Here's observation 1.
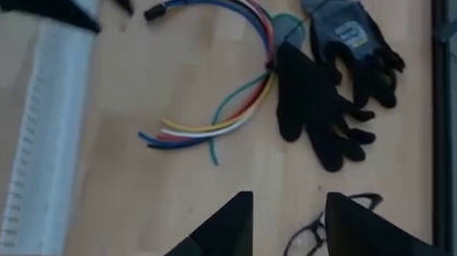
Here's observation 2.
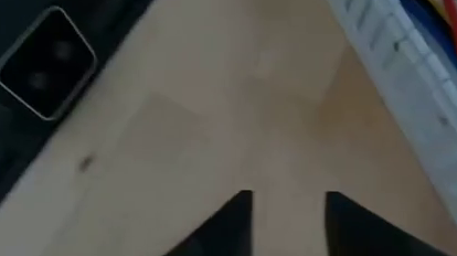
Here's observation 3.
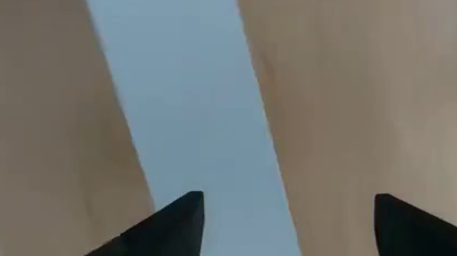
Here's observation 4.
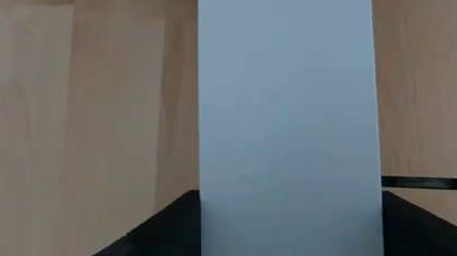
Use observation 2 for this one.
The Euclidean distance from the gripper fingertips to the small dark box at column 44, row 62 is 12.9 centimetres.
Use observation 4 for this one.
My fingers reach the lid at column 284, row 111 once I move 0.2 centimetres to the left, 2.9 centimetres up and 0.0 centimetres forward.
